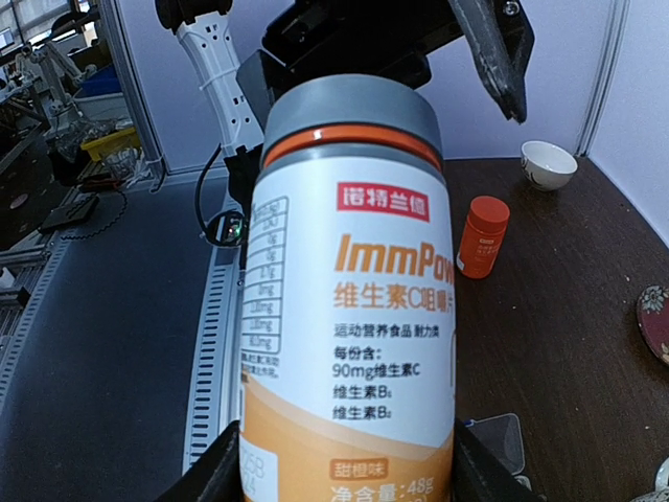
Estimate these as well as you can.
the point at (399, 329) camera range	6.2 cm.
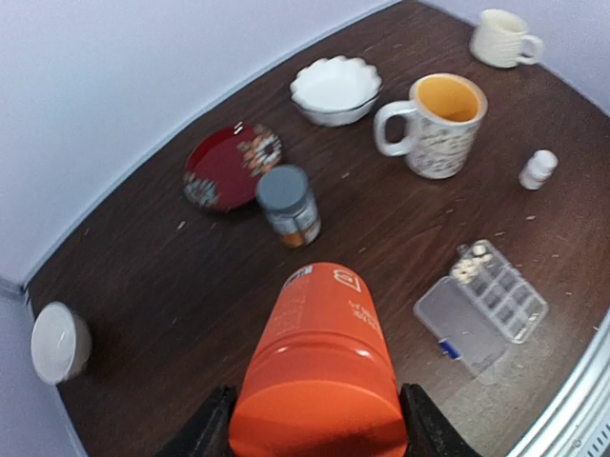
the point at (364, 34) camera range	57.7 cm.
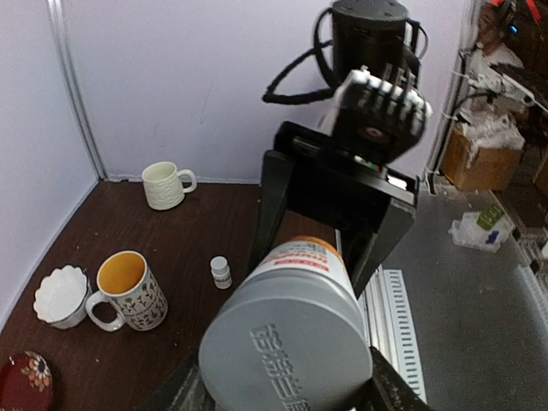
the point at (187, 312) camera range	47.2 cm.
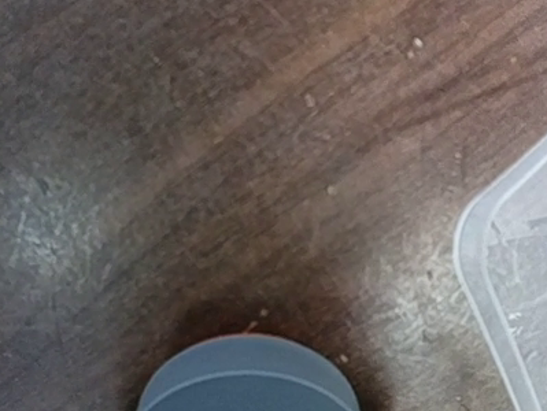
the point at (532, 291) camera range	9.7 cm.
